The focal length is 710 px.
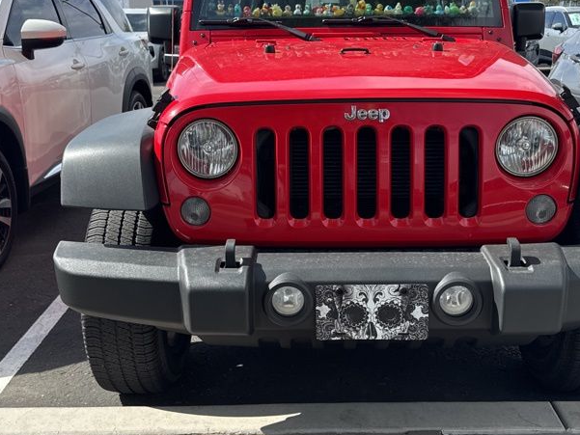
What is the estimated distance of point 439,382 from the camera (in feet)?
10.6

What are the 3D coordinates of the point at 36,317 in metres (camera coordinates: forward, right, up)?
(3.97, -1.41, -0.56)

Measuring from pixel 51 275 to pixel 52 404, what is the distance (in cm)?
161

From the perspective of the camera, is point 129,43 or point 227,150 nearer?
point 227,150

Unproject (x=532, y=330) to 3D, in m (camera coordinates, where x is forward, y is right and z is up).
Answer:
(2.20, 0.76, -0.35)

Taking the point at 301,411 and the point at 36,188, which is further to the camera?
the point at 36,188

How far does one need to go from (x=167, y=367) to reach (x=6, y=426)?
2.27 ft

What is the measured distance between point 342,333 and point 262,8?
2088 mm

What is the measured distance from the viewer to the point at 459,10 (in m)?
3.72

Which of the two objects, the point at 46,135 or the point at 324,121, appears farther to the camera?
the point at 46,135

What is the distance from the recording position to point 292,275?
2.24 metres

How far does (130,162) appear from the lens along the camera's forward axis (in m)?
2.38

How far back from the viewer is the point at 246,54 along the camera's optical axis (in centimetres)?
312

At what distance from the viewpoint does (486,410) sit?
9.56ft

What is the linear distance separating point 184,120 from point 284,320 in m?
0.76

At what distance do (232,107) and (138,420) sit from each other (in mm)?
1377

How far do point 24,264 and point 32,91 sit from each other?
3.95 feet

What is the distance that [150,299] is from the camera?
230 centimetres

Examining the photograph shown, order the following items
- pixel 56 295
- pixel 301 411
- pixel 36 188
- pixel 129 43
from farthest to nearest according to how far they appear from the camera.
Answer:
pixel 129 43, pixel 36 188, pixel 56 295, pixel 301 411

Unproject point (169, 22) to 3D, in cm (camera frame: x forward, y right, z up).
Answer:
(407, -69, 112)

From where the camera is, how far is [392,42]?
11.1ft

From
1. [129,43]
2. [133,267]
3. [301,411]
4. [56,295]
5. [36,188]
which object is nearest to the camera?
[133,267]

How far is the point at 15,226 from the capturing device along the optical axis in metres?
4.94
